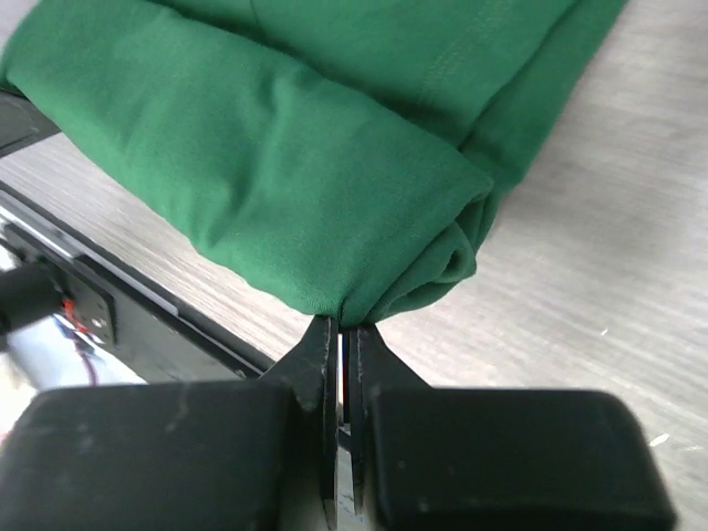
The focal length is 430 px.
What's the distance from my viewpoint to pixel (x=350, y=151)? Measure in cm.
Its depth is about 14.4 cm.
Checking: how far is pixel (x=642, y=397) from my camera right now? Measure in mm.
It's 178 mm away.
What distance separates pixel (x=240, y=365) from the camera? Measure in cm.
About 35.1 cm from the camera.
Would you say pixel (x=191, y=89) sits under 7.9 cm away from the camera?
no
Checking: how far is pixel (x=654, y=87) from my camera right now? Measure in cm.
Maybe 13.7 cm.
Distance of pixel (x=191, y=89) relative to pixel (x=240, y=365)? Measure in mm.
Close to 236 mm.
